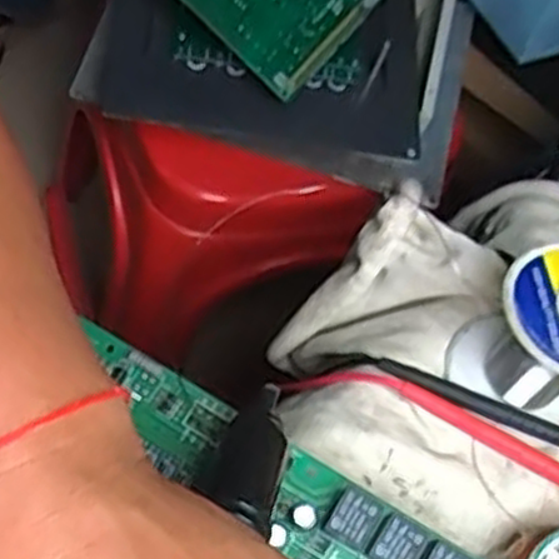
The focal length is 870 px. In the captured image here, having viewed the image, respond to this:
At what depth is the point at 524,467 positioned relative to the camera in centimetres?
39.3

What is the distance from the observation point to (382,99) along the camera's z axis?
682 millimetres

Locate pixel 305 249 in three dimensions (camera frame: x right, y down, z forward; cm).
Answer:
(2.0, -2.4, 74.3)

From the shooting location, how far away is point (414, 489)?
15.00 inches

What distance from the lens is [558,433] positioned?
1.275ft

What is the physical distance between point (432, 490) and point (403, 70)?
15.18 inches

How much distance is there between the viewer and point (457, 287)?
0.431 metres

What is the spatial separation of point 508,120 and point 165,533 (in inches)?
28.34

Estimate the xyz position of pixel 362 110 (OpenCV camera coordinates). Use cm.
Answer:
(5.8, -12.3, 67.0)

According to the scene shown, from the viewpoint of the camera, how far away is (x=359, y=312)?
46.9 centimetres

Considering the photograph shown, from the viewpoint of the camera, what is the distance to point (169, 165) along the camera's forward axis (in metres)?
0.688

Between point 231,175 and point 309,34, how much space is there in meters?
0.119

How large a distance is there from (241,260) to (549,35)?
1.079 feet

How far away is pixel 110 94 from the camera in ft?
2.259

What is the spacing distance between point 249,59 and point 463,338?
273mm

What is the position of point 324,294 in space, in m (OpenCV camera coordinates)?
(0.023, 0.009, 0.473)

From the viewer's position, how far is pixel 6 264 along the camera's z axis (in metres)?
0.253
